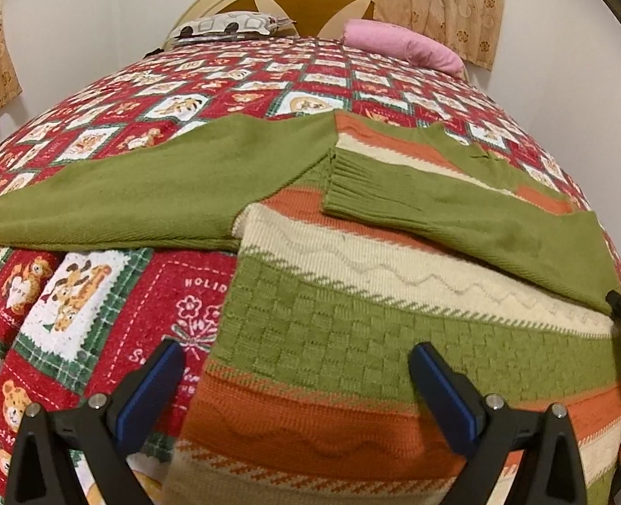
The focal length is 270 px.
**Does the spot at (268, 90) lie beyond 600 millimetres of the camera? True or false?**
false

**Let me know the depth of the spot at (461, 352). (in millimetres)**
102

**Any idea how far the spot at (207, 339) is from the spot at (480, 230)? (in millimetres)**
181

